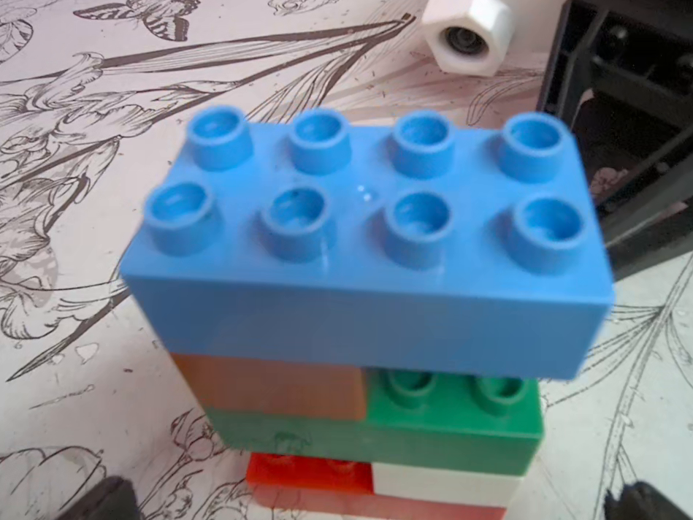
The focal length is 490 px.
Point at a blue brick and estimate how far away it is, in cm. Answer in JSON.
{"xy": [330, 242], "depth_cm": 6.5}
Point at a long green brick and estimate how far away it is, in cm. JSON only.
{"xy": [447, 422], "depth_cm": 8.9}
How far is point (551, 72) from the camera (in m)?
0.149
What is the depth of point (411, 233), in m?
0.061
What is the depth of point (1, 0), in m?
0.355
